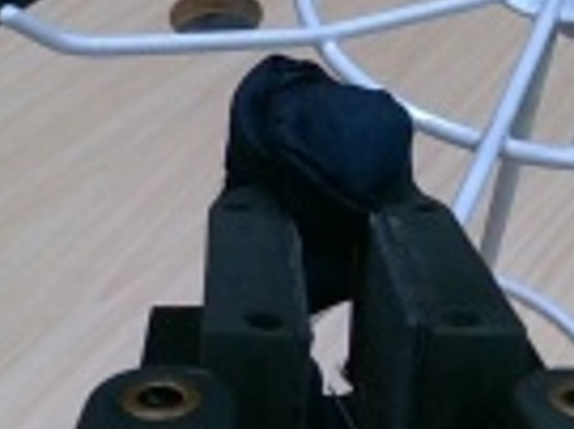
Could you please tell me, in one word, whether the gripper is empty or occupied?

Occupied

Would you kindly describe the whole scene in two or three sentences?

A black two-fingered gripper is holding a bunched piece of dark navy fabric. Behind it, white rods, some of them curved, stand over a pale wood-look surface. Part of a round brown object is visible near the top edge.

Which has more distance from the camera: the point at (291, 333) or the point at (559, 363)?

point at (559, 363)

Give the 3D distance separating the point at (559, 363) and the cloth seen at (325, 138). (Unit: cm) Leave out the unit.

27.4

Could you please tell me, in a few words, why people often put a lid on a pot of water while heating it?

To make it boil faster

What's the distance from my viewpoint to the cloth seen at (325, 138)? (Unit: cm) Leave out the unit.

11.6

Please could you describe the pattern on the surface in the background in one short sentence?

It has a pale wood-grain pattern with soft streaks.

